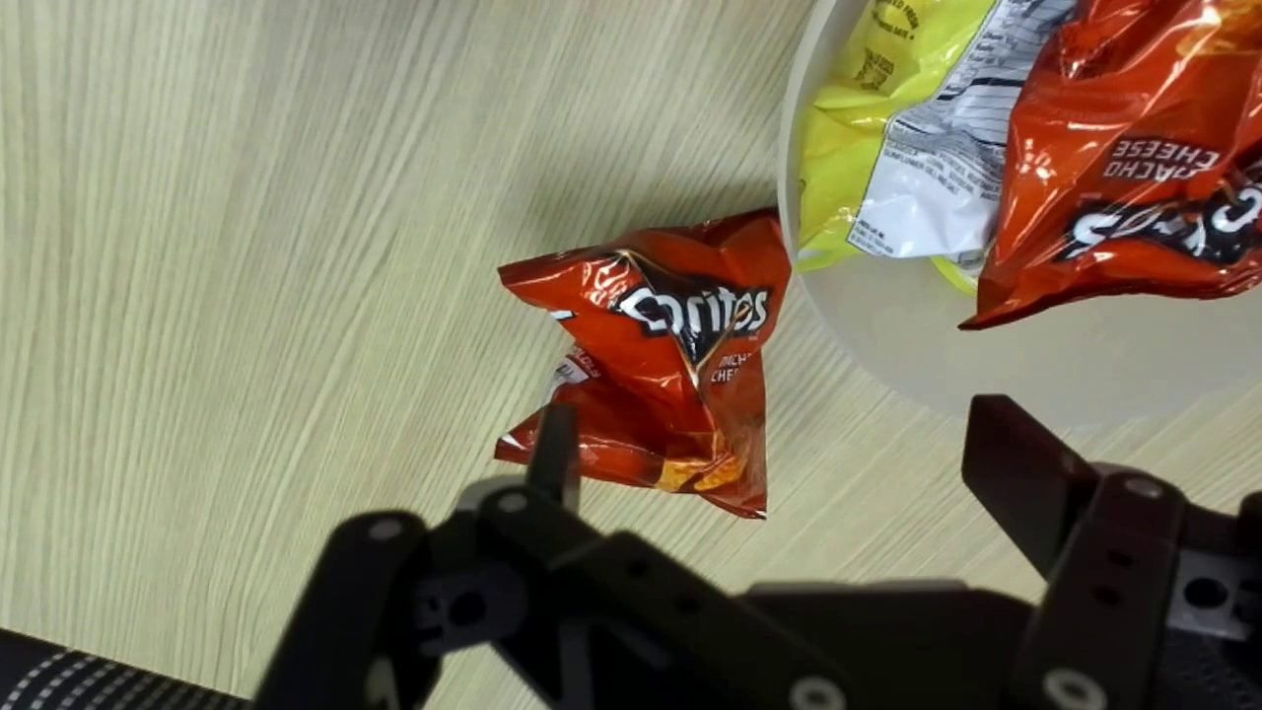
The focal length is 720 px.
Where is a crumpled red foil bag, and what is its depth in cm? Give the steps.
Location: (680, 371)
Endpoints: (623, 484), (648, 229)
Size in pixels = sqrt((648 - 623)**2 + (484 - 229)**2) = 256 px
True size ~ 10.0 cm
Depth = focal length * true size / size in pixels = 720 * 10.0 / 256 = 28.1 cm
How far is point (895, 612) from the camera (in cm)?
9.3
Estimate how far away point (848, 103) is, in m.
0.229
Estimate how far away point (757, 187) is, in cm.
30.5
